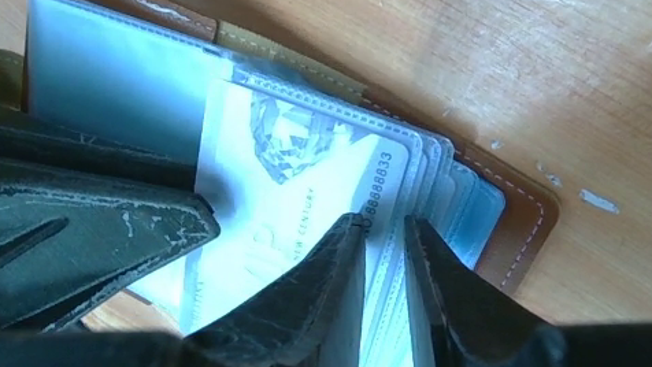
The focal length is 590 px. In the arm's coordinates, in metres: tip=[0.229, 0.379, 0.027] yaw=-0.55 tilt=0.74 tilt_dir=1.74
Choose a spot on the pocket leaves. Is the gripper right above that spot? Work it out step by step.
Pocket leaves: pixel (386, 247)
Going straight down, the gripper lands at: (376, 225)
Error right in the image ≈ 0.004 m
Error up in the image ≈ -0.006 m
Image right, in the arm's axes = (cos(yaw), sin(yaw)) = (cos(-0.55), sin(-0.55)) = (0.853, -0.523)
Image up, in the arm's axes = (-sin(yaw), cos(yaw)) = (0.523, 0.853)
Move = error right × image right + error up × image up = 0.004 × (0.853, -0.523) + (-0.006) × (0.523, 0.853) = (0.000, -0.007) m
New position = tip + move = (0.229, 0.379) + (0.000, -0.007) = (0.229, 0.372) m
Length of the move = √(0.000² + (-0.007)²) = 0.007 m
Lined up (within 0.02 m)? 0.007 < 0.02, so yes
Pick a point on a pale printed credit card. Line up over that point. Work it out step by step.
Pale printed credit card: pixel (285, 178)
Going straight down, the gripper lands at: (376, 225)
Error right in the image ≈ -0.022 m
Error up in the image ≈ 0.011 m
Image right, in the arm's axes = (cos(yaw), sin(yaw)) = (cos(-0.55), sin(-0.55)) = (0.853, -0.523)
Image up, in the arm's axes = (-sin(yaw), cos(yaw)) = (0.523, 0.853)
Move = error right × image right + error up × image up = -0.022 × (0.853, -0.523) + 0.011 × (0.523, 0.853) = (-0.013, 0.021) m
New position = tip + move = (0.229, 0.379) + (-0.013, 0.021) = (0.216, 0.400) m
Length of the move = √((-0.013)² + 0.021²) = 0.025 m
Already lined up (within 0.02 m)? 0.025 ≥ 0.02, so no
